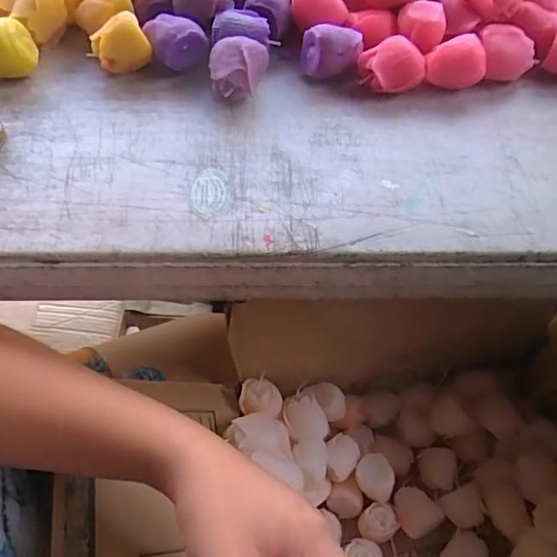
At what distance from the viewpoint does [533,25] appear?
39.1cm

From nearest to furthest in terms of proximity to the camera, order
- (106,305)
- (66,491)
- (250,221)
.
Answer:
(250,221)
(66,491)
(106,305)

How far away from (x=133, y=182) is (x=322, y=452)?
0.298 meters

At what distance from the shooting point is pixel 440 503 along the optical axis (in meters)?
0.485

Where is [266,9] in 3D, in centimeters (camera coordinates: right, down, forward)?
(-0.9, -20.0, 37.9)

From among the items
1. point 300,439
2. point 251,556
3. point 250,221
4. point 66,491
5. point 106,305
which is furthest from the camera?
point 106,305

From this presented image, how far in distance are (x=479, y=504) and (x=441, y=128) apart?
34.6cm

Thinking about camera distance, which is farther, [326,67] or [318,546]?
[326,67]

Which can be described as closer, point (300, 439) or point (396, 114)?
point (396, 114)

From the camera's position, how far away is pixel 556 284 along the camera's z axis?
318 millimetres

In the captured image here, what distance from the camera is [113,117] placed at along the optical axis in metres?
0.348

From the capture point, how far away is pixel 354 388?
542 mm

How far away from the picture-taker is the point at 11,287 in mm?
308

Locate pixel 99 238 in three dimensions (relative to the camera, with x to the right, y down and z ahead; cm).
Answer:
(-10.4, -2.4, 29.6)

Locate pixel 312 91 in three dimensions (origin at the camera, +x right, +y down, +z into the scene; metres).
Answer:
(0.025, -0.139, 0.380)

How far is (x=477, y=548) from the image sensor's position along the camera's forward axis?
46.7 cm

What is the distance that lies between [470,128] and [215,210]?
19.5 centimetres

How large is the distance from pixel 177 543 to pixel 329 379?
0.201m

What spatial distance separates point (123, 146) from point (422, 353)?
1.106ft

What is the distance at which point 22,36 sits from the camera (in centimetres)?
35.1

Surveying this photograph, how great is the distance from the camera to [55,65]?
0.381m

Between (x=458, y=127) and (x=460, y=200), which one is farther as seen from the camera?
(x=458, y=127)

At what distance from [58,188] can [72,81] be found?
0.106 metres
